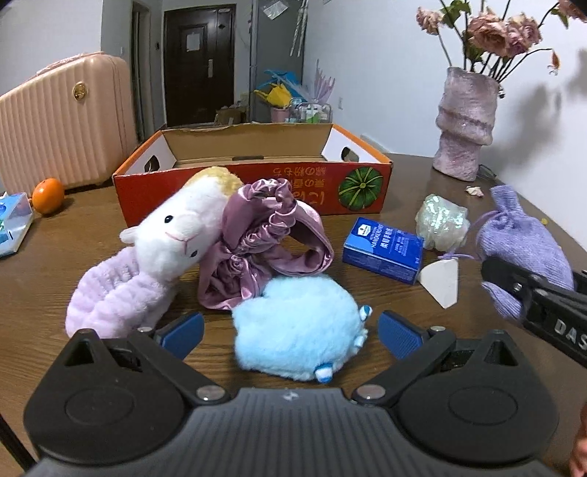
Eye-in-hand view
1. Tell me how far into the scene the surface at <484, 61> sits, measured from the camera. In m, please.
0.355 metres.
2. what is distance of the surface at <427, 112> to the camera
In m, please.
0.865 metres.
3. Estimate the camera's range to the surface at <377, 94>. In m, please.
1.204 metres.
4. I'd like to know how much farther the surface at <331, 14> is than the surface at <97, 133> from where the camera is. In m, please.
1.188 metres.
5. Tell me how far into the scene the surface at <294, 234> sits, measured from the camera. In m, please.
0.197 metres.
6. Tell me the distance between the camera and the surface at <300, 153>. In m, please.
0.507 metres.
